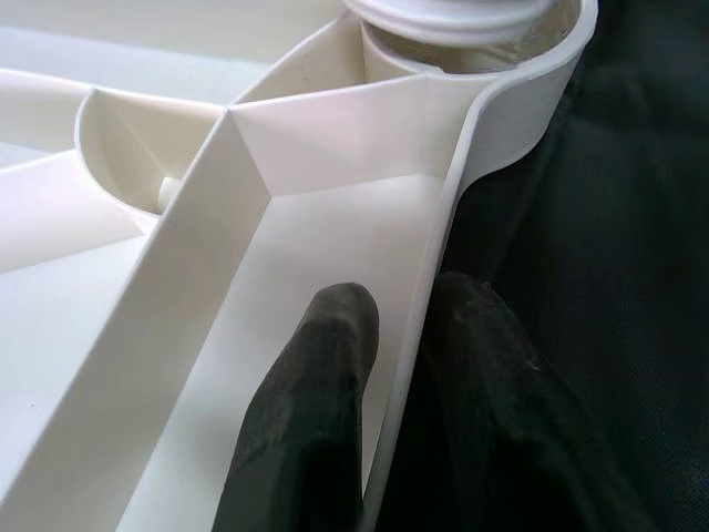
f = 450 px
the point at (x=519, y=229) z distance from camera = 13.3cm
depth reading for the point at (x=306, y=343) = 7.1cm
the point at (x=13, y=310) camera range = 14.9cm
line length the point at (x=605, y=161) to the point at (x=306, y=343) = 11.9cm
